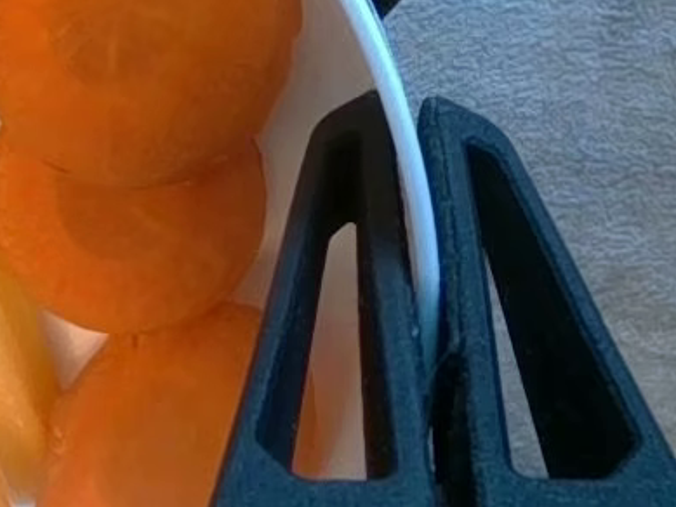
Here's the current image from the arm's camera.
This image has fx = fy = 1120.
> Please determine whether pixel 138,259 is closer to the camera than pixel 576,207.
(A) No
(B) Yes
(B)
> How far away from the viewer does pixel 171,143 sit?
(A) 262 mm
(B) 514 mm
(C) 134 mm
(C)
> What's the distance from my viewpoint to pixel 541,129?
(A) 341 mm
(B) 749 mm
(B)
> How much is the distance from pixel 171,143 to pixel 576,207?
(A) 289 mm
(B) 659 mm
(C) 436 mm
(B)
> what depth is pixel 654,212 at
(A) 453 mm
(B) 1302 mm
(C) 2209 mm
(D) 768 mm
(D)
